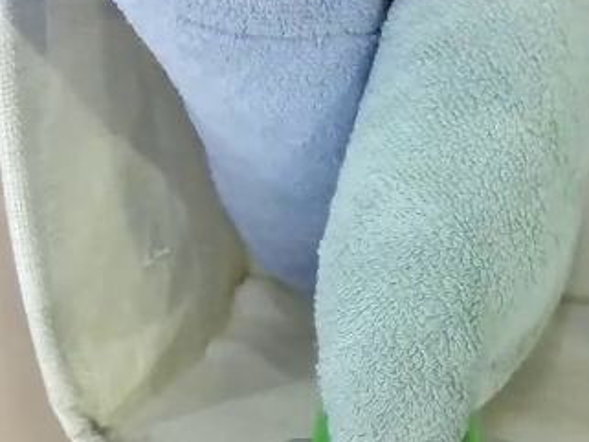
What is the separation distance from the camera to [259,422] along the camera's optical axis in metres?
0.20

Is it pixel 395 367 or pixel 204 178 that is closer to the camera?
pixel 395 367

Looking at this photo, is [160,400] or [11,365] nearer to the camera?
[160,400]

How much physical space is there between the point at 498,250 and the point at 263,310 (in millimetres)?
175

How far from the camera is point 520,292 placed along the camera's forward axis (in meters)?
0.12

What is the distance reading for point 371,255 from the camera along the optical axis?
118 mm

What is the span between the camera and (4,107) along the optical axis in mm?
154

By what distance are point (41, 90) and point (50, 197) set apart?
0.03 m

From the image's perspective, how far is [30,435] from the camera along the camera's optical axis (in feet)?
1.30

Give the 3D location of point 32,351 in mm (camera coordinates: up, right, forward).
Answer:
(-75, -156, 369)

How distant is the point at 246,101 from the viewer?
0.553 ft

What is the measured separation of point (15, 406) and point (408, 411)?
35.9 cm

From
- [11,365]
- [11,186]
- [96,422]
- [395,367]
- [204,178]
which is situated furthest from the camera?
[11,365]

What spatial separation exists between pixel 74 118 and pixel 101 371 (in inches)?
2.97

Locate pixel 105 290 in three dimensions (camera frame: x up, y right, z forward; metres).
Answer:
(-0.021, -0.058, 0.199)

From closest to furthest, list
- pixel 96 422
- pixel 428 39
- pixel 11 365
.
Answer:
pixel 428 39 → pixel 96 422 → pixel 11 365

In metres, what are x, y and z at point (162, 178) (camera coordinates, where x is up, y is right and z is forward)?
(0.015, -0.046, 0.230)

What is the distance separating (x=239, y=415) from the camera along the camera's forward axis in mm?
209

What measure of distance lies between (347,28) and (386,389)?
8.8 centimetres

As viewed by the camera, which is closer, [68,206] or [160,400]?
[68,206]

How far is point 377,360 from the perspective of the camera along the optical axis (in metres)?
0.11

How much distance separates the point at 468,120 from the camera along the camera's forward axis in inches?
4.79

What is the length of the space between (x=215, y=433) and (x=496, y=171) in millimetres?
127
